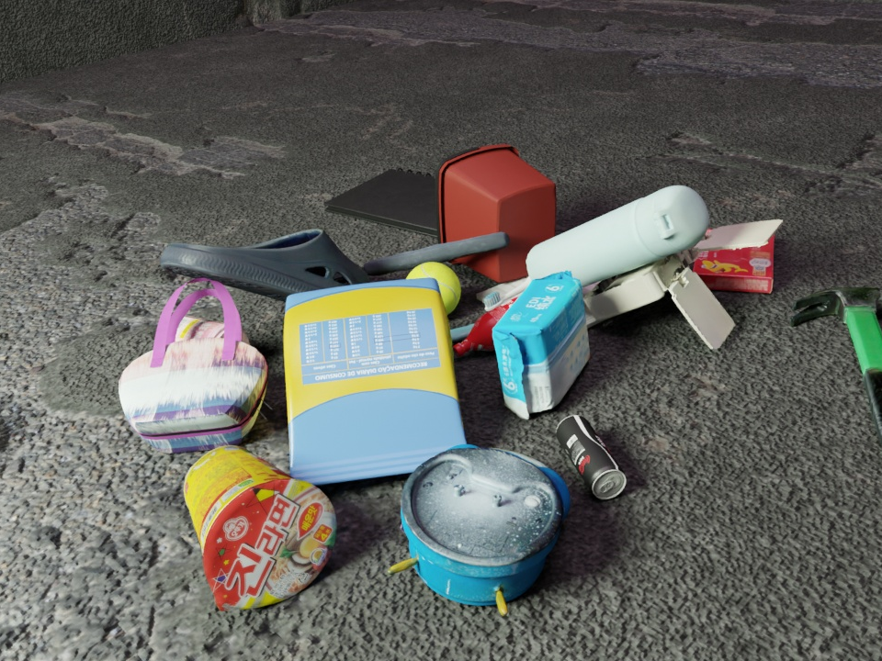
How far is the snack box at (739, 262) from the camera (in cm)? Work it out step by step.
Edge pixels: (692, 266), (774, 266)
True size across the view ≈ 9.8 cm
Size in the image = 774 − 692 = 82 px
Focal length ≈ 840 px
Distance = focal length × true size ÷ size in the image = 840 × 9.8 ÷ 82 = 100.4 cm
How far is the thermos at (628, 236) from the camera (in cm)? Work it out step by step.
Edge pixels: (529, 278), (705, 203)
True size across the view ≈ 20.2 cm
Size in the image = √((705 − 529)² + (278 − 203)²) = 191 px
Distance = focal length × true size ÷ size in the image = 840 × 20.2 ÷ 191 = 88.8 cm
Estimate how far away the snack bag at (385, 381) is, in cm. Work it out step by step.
Edge pixels: (370, 282), (370, 478)
True size across the view ≈ 18.2 cm
Size in the image = 478 − 282 = 196 px
Distance = focal length × true size ÷ size in the image = 840 × 18.2 ÷ 196 = 78.0 cm
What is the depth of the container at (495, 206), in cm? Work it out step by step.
Edge pixels: (498, 144), (499, 283)
True size across the view ≈ 17.5 cm
Size in the image = √((499 − 498)² + (283 − 144)²) = 139 px
Distance = focal length × true size ÷ size in the image = 840 × 17.5 ÷ 139 = 105.8 cm
